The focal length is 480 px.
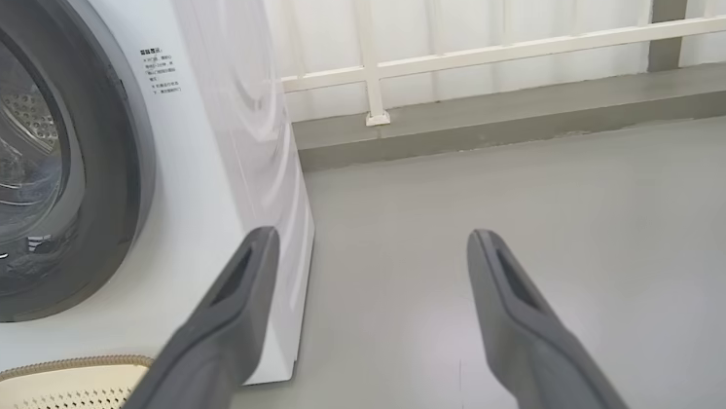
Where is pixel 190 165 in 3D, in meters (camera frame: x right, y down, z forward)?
(-0.179, -0.041, 0.490)

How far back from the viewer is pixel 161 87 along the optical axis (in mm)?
449

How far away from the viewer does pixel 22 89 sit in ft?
1.688

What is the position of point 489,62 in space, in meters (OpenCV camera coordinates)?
(0.356, -0.402, 1.337)

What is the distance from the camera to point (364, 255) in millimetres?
922

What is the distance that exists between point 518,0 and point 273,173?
864mm

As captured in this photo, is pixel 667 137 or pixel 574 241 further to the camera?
pixel 667 137

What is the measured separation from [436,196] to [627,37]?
0.669m

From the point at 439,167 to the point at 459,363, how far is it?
626 mm

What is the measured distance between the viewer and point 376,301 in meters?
0.805

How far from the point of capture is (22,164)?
0.553 m

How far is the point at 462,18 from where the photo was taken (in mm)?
1203

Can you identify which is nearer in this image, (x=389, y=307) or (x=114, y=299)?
(x=114, y=299)

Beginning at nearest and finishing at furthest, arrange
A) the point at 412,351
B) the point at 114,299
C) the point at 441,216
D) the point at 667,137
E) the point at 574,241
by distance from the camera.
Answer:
the point at 114,299 → the point at 412,351 → the point at 574,241 → the point at 441,216 → the point at 667,137

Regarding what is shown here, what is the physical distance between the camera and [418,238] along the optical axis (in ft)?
3.116

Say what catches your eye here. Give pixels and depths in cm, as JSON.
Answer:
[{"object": "white railing", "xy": [515, 48], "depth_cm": 119.7}]

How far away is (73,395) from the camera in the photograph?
0.606 m

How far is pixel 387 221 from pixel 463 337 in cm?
36.3
